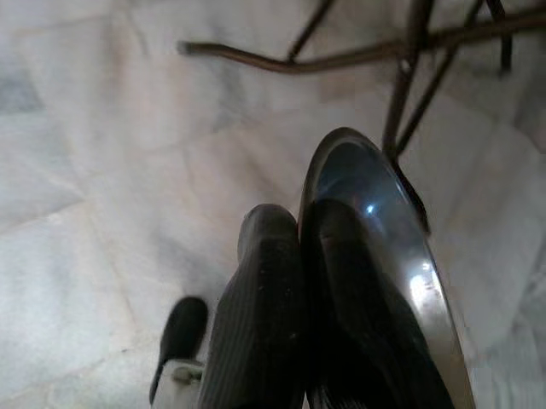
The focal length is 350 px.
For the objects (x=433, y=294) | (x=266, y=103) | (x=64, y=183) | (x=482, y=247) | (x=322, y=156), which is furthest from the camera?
(x=482, y=247)

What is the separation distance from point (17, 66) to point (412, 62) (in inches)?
25.74

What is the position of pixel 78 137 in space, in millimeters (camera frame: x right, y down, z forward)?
(-355, -115, 613)

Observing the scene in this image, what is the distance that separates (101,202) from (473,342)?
0.853 meters

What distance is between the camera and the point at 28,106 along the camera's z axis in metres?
0.601

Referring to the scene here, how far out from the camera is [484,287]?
81.4cm

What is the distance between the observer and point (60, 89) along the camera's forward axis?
617 mm

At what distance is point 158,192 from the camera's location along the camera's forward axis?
63.4cm

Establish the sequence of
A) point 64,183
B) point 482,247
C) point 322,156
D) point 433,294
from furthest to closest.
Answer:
point 482,247 → point 64,183 → point 433,294 → point 322,156

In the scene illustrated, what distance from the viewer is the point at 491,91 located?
0.856m

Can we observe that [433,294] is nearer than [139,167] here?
Yes

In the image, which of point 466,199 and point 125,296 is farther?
point 466,199

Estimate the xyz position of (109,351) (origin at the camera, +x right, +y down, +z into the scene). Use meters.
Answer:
(-0.287, 0.259, 0.589)

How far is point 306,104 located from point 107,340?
59.2 centimetres

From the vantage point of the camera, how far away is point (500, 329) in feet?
2.659

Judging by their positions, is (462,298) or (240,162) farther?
(462,298)

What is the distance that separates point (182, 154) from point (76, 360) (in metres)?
0.401

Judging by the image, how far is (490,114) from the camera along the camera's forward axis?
850 mm

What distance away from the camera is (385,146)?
1.824 feet

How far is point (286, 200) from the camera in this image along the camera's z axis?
2.266 ft

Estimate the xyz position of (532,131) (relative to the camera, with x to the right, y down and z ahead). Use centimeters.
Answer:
(65.5, -17.9, 87.3)

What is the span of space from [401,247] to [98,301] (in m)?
0.569

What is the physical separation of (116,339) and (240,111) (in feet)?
1.567
